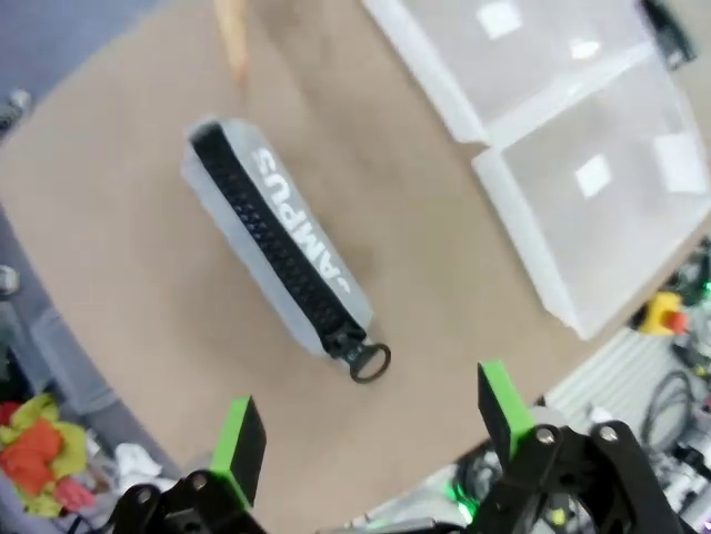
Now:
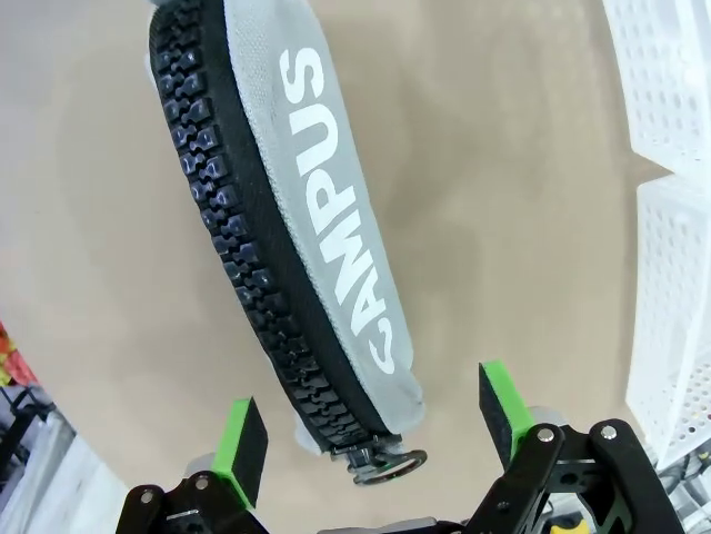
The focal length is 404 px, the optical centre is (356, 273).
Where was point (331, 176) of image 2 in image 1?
[290, 206]
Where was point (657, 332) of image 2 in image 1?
[526, 241]
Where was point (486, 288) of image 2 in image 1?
[399, 251]
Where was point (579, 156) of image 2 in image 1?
[425, 159]
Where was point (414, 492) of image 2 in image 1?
[418, 424]
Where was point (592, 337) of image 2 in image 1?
[490, 266]
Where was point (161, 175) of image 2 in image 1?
[202, 234]
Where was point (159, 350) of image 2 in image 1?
[216, 347]
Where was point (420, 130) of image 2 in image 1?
[330, 175]
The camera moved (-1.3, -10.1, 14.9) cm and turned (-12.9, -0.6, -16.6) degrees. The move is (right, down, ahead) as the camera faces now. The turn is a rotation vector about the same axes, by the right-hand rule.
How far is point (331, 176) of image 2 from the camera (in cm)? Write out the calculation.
Match in image 1: (290, 206)
Lens distortion: small
Corrected for the turn = (290, 206) rotated by (12.9, 0.6, 16.6) degrees = (327, 91)
Disparity in y = 91 - 176 = -85 px
Pixels from centre = 91 - 273 = -182 px
Depth = (focal length * move down - pixels from centre * move ahead) / disparity = (404 * (-10.1) - (-182) * 14.9) / (-85) = (-4080.4 - (-2711.8)) / (-85) = -1368.6 / (-85) = 16.1 cm
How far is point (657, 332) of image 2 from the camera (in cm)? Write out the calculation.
Match in image 1: (526, 241)
Lens distortion: too large to triangulate
Estimated depth ≈ 20.9 cm
